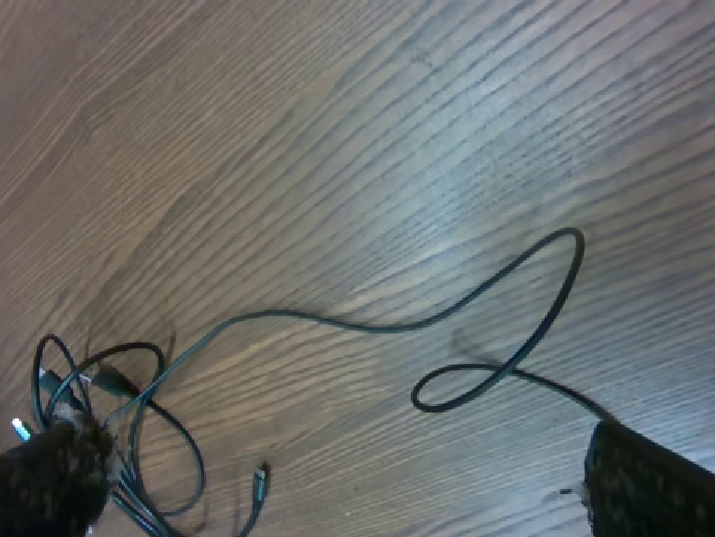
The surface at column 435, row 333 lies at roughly 30.0 centimetres from the camera.
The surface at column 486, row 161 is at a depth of 26.8 centimetres.
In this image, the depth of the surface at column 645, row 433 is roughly 26.7 centimetres.
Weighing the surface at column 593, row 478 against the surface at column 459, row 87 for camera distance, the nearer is the surface at column 593, row 478.
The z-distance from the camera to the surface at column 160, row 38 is 32.8 centimetres.
